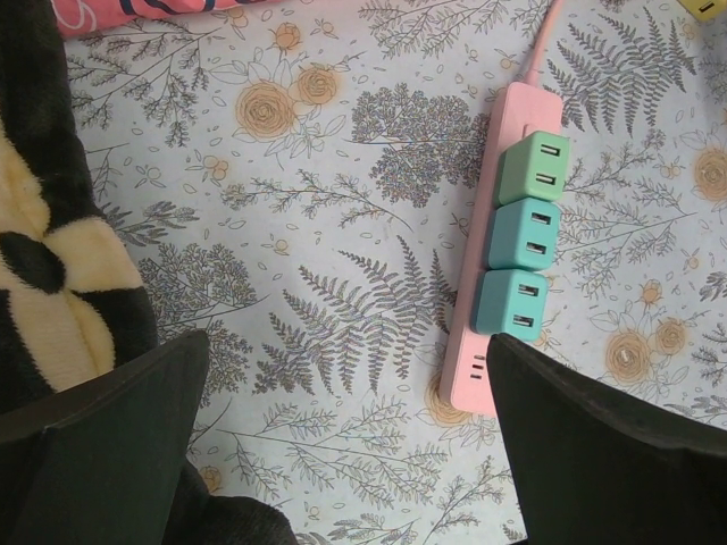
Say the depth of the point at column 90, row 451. ~8.2 cm
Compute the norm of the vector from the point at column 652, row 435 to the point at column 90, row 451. ~9.1 cm
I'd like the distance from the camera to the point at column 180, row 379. ~12.4 cm
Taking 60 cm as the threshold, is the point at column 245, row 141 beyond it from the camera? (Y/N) N
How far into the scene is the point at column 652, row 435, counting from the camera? ~7.3 cm
